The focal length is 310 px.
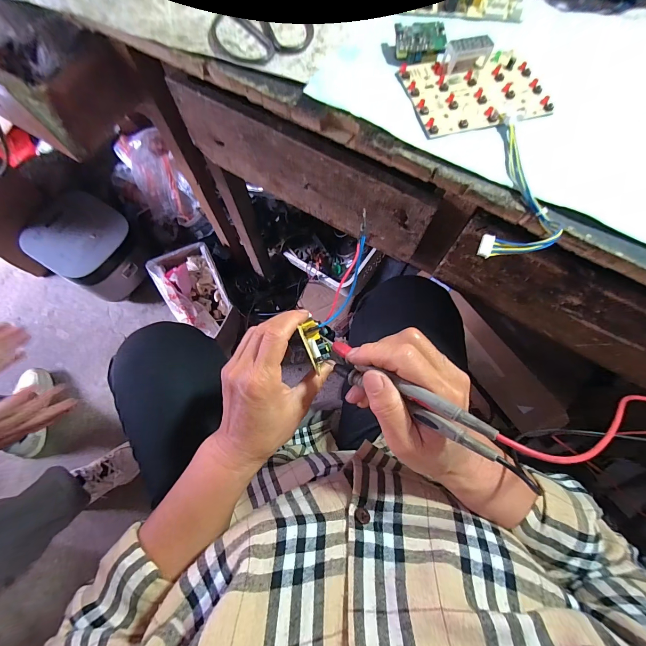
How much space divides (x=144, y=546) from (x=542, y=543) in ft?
1.085

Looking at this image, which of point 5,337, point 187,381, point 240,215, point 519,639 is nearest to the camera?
point 519,639

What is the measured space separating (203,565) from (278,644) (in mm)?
75

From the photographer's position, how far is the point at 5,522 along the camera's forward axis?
56.2 cm

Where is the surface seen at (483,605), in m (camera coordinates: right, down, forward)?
(0.103, 0.180, 0.195)

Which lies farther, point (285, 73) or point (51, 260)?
point (51, 260)

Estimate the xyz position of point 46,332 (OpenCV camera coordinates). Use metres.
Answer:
(-0.979, 0.033, 1.081)

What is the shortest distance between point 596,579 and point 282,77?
522mm

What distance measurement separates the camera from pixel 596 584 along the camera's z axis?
23.8 cm

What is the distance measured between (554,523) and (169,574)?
314mm

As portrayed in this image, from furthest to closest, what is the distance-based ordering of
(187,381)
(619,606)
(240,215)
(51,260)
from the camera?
1. (51,260)
2. (240,215)
3. (187,381)
4. (619,606)

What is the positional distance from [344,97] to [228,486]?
0.362 m

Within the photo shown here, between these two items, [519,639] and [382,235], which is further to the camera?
[382,235]

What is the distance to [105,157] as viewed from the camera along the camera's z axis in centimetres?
102.2

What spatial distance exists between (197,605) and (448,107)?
0.450 m

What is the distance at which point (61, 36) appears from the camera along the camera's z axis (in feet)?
1.427

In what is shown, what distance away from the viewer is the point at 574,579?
249 millimetres

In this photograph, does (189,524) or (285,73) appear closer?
(189,524)

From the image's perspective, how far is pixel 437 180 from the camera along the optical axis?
0.925ft

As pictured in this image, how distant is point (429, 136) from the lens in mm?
275

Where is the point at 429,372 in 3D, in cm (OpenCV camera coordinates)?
(7.2, 3.4, 20.7)

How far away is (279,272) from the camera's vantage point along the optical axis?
1004 millimetres

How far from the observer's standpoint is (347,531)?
0.234 m
